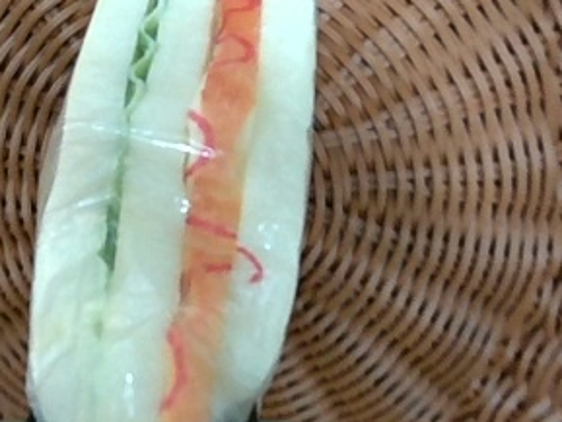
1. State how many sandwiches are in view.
There is one sandwich in view.
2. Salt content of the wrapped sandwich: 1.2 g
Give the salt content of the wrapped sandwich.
1.2 g
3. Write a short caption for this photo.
A sandwich with an orange filling and a green leafy edge, in clear wrapping, lies on brown wicker.
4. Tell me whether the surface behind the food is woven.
Yes, the brown surface behind it is woven.
5. Checking: how far is the sandwich at (179, 236) from my camera right now?
144 mm
6. Tell me whether the spot at (222, 53) is closer to the camera than the reddish-brown wicker basket at (520, 61). Reply YES or NO.
YES
7. Between the reddish-brown wicker basket at (520, 61) and the sandwich at (179, 236), how far is it?
123 mm
8. What's the range from the camera to the spot at (535, 172)?
225 mm
